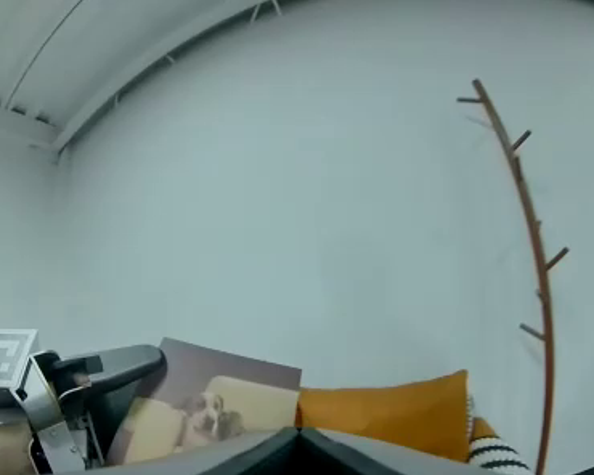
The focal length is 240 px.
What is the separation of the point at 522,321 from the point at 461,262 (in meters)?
0.310

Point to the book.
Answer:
(211, 405)

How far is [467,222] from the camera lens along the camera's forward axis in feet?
2.542

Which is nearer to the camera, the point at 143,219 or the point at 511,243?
the point at 511,243

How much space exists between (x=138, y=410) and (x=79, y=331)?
193.2 cm

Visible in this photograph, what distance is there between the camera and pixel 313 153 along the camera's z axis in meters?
1.039

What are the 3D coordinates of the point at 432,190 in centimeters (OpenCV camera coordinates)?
(49.1, -19.1, 84.3)

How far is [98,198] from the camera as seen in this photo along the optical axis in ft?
4.902

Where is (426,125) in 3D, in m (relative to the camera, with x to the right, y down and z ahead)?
(0.502, -0.466, 0.907)

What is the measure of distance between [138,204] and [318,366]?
1364 mm

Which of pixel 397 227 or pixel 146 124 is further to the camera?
pixel 146 124

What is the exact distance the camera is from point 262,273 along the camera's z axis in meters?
0.998

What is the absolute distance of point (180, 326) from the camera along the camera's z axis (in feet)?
3.611

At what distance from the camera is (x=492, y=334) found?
0.646 metres

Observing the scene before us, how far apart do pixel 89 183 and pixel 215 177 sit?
1238mm

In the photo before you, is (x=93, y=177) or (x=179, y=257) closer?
(x=179, y=257)

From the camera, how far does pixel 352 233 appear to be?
90.2 cm

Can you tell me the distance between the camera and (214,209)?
1.161 metres
